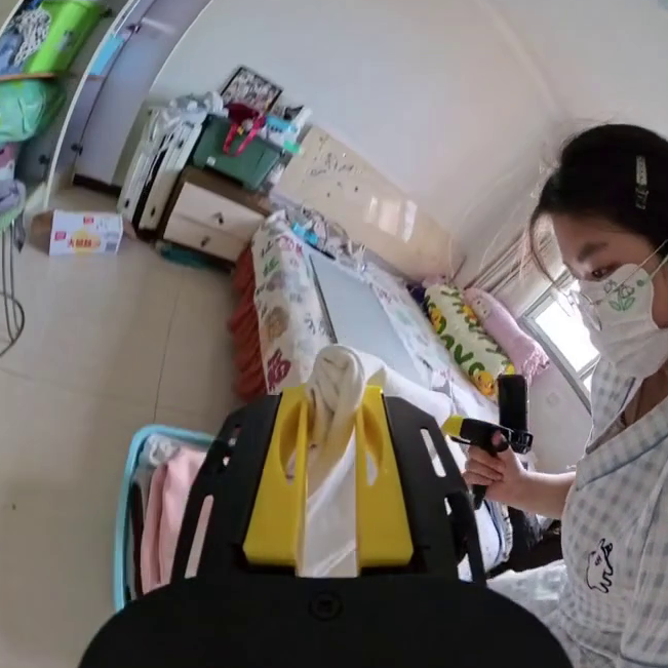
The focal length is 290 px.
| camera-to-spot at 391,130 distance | 2.17 meters |
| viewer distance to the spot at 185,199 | 1.52 meters |
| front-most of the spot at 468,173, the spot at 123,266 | the spot at 123,266 |
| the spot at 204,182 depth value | 1.57 meters |
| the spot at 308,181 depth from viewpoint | 2.23 meters |
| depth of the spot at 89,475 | 0.65 meters |
